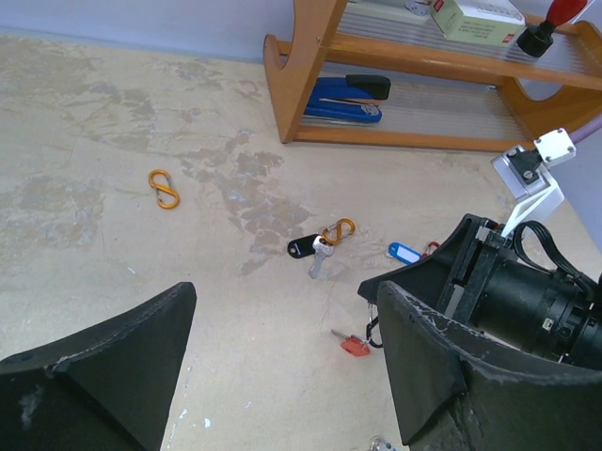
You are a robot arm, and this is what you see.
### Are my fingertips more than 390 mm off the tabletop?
no

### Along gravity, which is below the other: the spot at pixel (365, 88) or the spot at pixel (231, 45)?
The spot at pixel (231, 45) is lower.

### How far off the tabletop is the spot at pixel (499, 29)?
It's 176 mm up.

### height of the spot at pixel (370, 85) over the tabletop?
It's 62 mm up.

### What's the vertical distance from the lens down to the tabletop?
It's 361 mm up.

